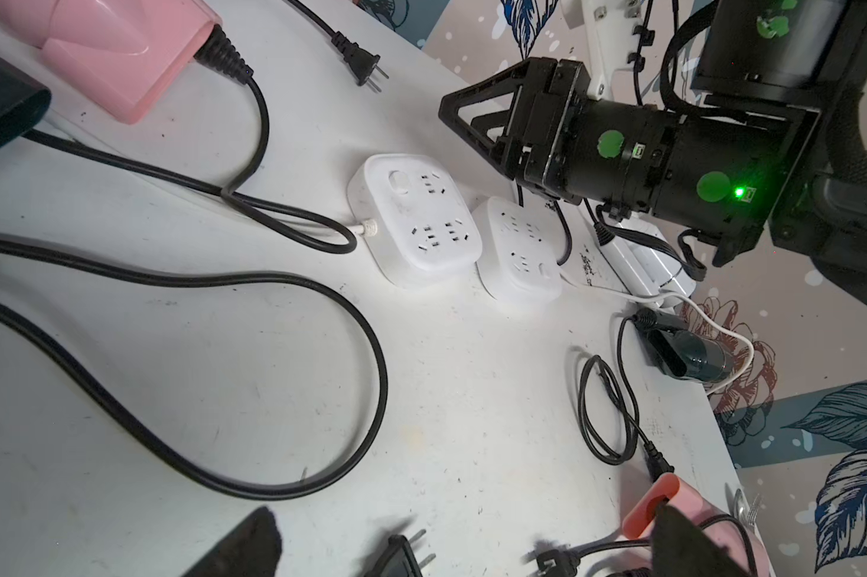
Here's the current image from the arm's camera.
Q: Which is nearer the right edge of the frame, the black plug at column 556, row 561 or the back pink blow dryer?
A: The black plug.
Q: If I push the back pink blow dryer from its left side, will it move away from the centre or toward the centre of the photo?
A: Toward the centre.
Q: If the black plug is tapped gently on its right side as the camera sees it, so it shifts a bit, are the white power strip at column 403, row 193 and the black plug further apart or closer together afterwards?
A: Closer together.
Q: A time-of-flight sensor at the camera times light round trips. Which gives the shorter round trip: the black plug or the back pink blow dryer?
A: The back pink blow dryer.
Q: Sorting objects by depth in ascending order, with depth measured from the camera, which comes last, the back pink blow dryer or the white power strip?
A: The white power strip.
